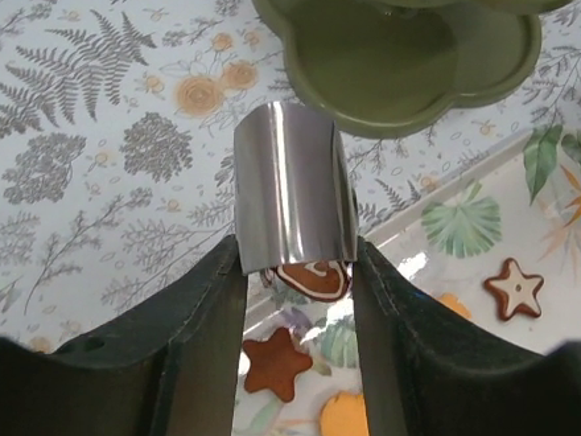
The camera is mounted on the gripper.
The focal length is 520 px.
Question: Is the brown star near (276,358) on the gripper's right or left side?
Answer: left

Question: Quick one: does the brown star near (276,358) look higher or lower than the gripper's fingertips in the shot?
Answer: lower

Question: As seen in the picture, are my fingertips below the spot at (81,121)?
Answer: yes

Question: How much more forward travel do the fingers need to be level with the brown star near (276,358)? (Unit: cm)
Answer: 6.1cm

